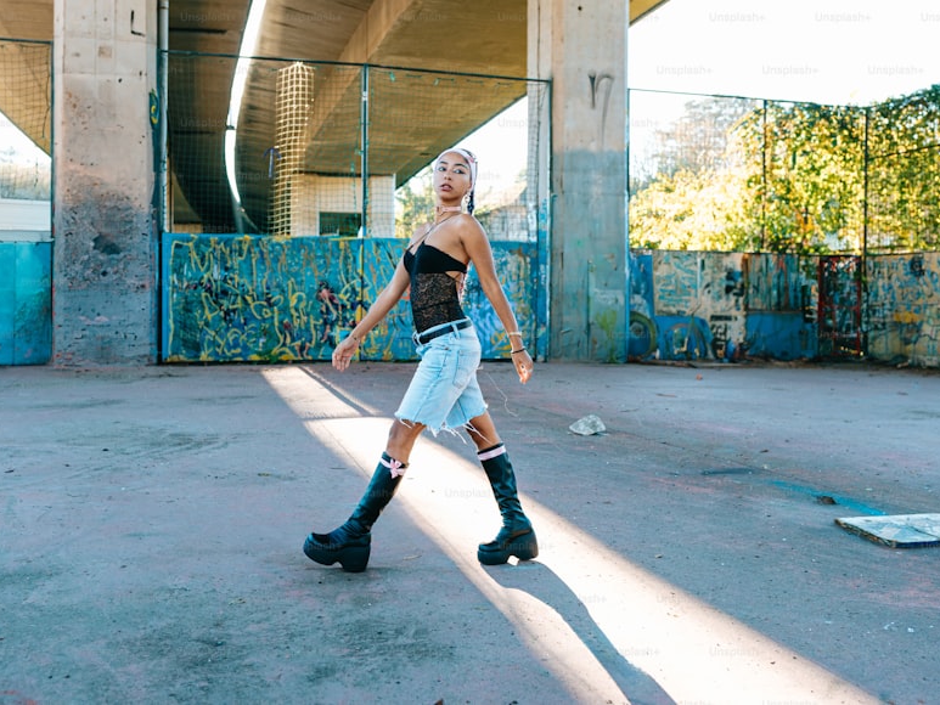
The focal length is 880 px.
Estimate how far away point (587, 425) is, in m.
6.79
